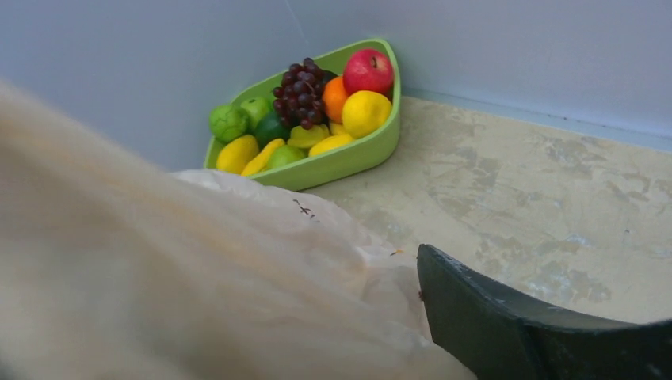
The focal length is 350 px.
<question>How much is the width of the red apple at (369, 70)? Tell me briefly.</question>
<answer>2.8 inches</answer>
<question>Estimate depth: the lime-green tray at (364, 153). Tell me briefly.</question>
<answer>The depth is 19.4 inches.</answer>
